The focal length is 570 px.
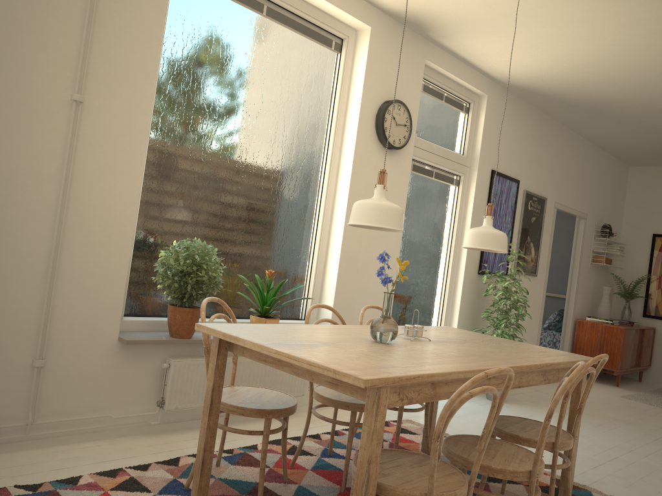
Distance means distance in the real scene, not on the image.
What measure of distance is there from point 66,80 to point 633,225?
7.58 m

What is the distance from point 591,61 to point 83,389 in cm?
430

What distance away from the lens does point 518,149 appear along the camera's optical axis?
577 cm

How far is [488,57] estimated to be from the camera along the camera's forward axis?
477cm

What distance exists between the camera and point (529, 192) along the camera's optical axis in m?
5.97

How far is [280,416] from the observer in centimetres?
242

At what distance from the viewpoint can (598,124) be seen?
246 inches

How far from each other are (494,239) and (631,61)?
2639 millimetres

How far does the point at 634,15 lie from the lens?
372 centimetres

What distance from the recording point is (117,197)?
2.89m

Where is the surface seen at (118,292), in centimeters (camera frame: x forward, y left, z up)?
(293, 109, -25)

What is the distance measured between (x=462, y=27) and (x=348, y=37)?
2.83 ft

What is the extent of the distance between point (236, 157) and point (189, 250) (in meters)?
0.75

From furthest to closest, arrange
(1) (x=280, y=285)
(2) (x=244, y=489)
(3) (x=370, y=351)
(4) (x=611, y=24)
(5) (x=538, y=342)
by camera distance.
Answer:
(5) (x=538, y=342) → (4) (x=611, y=24) → (1) (x=280, y=285) → (2) (x=244, y=489) → (3) (x=370, y=351)

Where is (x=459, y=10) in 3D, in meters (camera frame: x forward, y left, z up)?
(3.97, -0.89, 1.62)

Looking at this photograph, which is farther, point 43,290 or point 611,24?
point 611,24

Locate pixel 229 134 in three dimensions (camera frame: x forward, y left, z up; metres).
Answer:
(3.53, 0.63, 0.67)

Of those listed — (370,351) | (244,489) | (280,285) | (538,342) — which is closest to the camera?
(370,351)

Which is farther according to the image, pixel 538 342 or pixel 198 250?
pixel 538 342

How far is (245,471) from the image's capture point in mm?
2752

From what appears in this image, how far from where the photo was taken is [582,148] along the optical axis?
687 centimetres

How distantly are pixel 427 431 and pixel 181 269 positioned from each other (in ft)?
5.41

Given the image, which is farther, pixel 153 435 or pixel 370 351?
pixel 153 435
